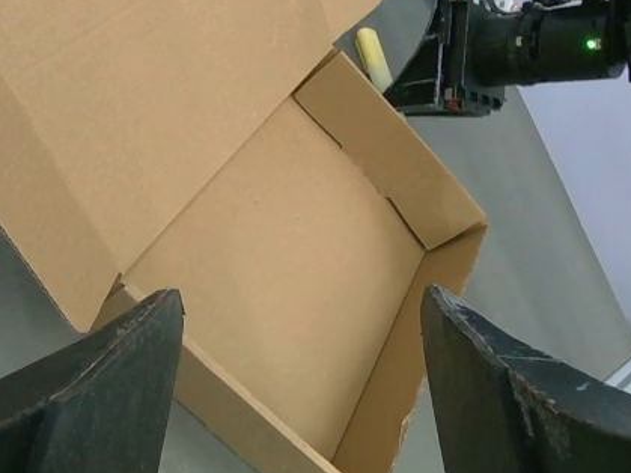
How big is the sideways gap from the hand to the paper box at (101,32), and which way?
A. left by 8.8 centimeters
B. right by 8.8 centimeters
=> A
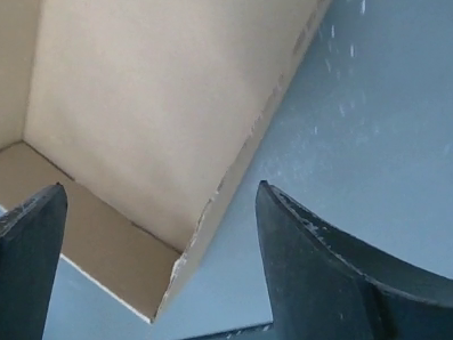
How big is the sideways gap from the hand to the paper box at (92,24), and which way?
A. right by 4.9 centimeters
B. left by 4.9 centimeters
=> B
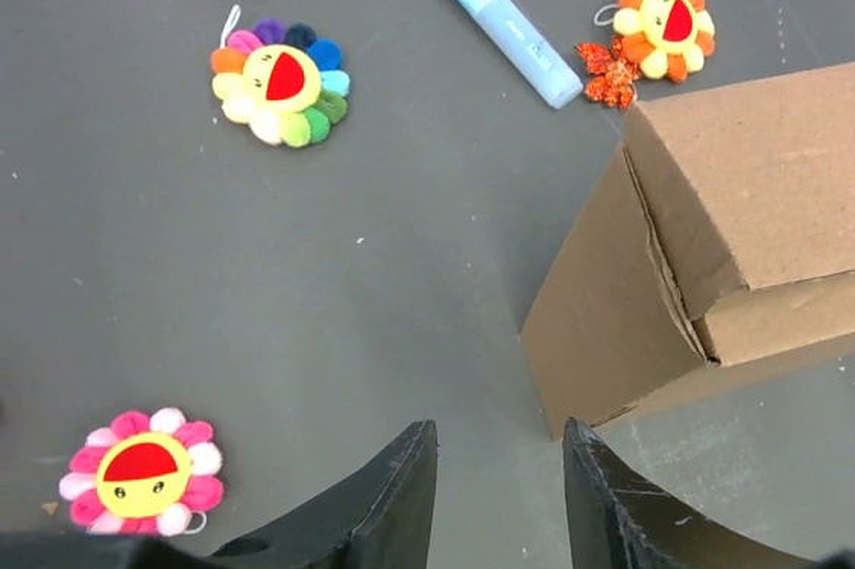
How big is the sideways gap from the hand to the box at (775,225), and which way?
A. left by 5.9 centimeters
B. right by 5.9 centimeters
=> B
